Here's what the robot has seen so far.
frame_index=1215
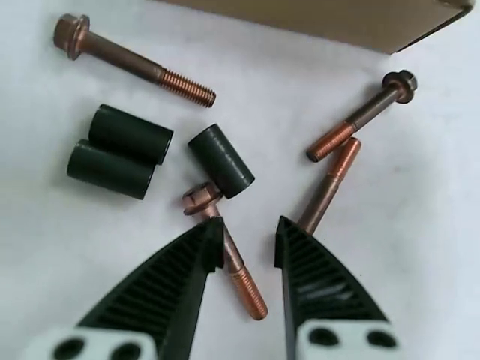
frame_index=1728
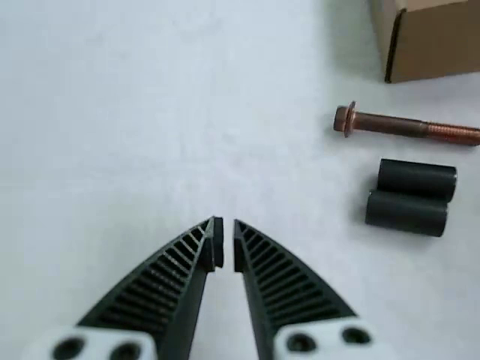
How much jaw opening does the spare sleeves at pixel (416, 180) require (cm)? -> 1.5
